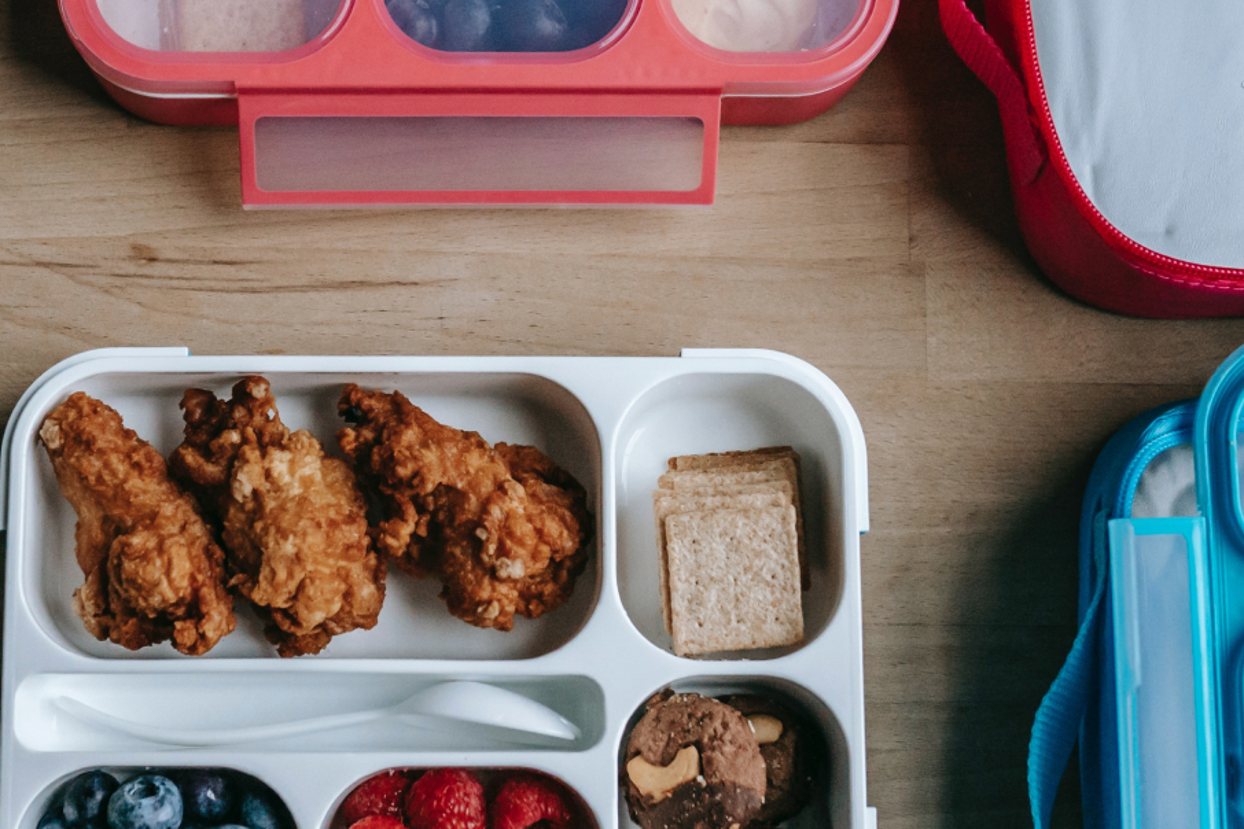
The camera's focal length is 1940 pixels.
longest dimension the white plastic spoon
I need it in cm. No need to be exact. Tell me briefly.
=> I make the white plastic spoon about 14 centimeters.
